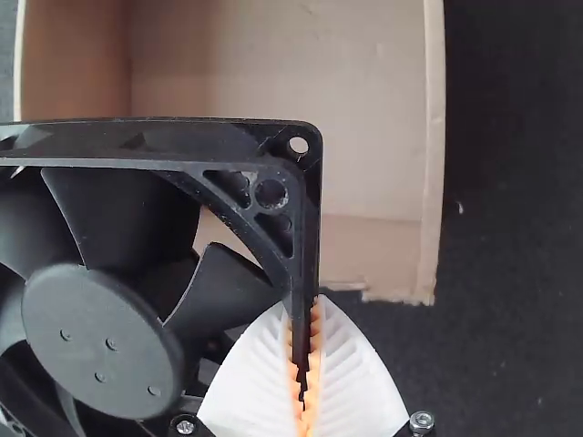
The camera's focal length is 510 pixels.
the camera and the surface at (238, 25) more than 20 cm apart? Return JSON. Answer: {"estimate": true}
What's the camera depth reading for the surface at (345, 226)? [centimeters] No need to be exact. Return JSON. Answer: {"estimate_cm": 25}
Would you say the surface at (358, 236) sits under 50 cm away from the camera? Return JSON. Answer: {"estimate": true}
